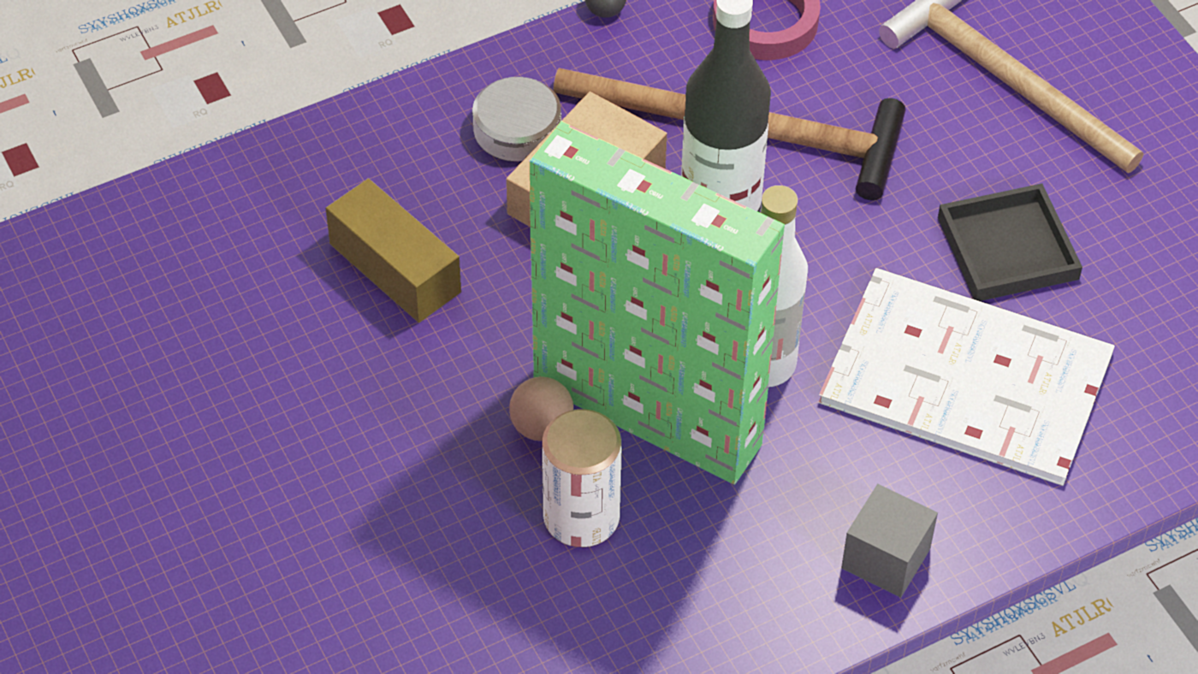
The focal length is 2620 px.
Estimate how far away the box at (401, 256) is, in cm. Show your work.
True size: about 14.0 cm
Opposite edges: (337, 199), (450, 299)
Apparent size = sqrt((450 - 337)^2 + (299 - 199)^2) = 151 px
Distance from the camera = focal length * true size / apparent size = 2620 * 14.0 / 151 = 242.9 cm
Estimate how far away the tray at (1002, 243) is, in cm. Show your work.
True size: about 11.1 cm
Opposite edges: (954, 254), (1065, 230)
Apparent size = sqrt((1065 - 954)^2 + (254 - 230)^2) = 114 px
Distance from the camera = focal length * true size / apparent size = 2620 * 11.1 / 114 = 255.1 cm
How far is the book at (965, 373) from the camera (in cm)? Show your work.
True size: about 22.9 cm
Opposite edges: (846, 333), (1087, 415)
Apparent size = sqrt((1087 - 846)^2 + (415 - 333)^2) = 255 px
Distance from the camera = focal length * true size / apparent size = 2620 * 22.9 / 255 = 235.3 cm
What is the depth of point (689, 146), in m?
2.368
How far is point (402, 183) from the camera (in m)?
2.511
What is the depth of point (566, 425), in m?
2.198
